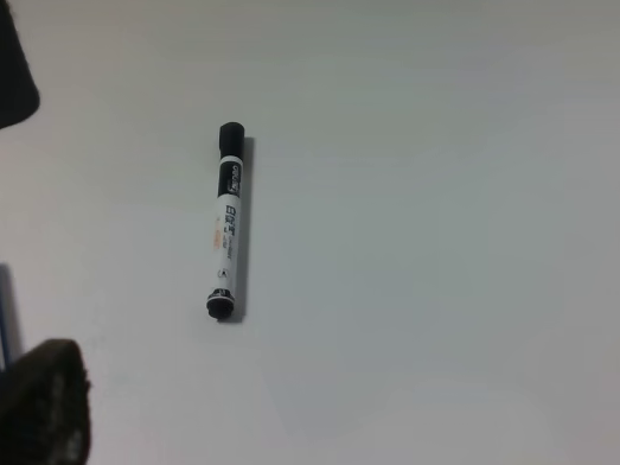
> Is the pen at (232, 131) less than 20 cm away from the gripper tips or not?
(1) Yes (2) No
(2)
